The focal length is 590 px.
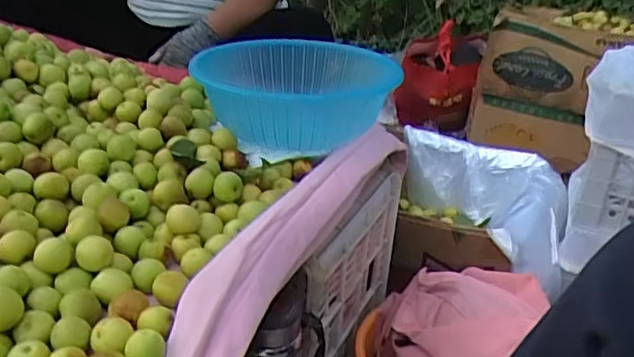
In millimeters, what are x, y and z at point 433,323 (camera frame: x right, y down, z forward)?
(152, 189, 767)

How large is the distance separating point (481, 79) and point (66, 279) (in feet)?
4.677

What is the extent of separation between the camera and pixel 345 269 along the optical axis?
80.2cm

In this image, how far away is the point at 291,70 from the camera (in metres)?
0.974

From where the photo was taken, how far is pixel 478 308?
743 mm

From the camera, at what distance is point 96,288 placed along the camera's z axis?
537 millimetres

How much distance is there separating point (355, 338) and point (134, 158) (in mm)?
444

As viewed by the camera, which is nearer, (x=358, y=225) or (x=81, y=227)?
(x=81, y=227)

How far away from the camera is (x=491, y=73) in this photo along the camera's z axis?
1678mm

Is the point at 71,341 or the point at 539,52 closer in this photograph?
the point at 71,341

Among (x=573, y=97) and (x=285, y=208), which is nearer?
(x=285, y=208)

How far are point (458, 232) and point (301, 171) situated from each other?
1.203ft

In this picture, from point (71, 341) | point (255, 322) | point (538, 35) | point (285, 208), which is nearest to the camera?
point (71, 341)

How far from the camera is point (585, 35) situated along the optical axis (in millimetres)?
1447

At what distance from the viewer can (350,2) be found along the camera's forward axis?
7.479 ft

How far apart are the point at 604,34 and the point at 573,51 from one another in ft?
0.258

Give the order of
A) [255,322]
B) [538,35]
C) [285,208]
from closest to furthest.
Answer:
[255,322], [285,208], [538,35]

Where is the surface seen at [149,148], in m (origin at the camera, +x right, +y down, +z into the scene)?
(-0.206, -0.037, 0.726)

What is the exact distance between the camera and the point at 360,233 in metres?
0.823

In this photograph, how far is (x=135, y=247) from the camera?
60.1 centimetres

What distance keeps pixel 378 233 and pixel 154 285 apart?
1.491ft

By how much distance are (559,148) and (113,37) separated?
4.075ft

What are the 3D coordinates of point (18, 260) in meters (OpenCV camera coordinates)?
(-0.278, 0.076, 0.549)
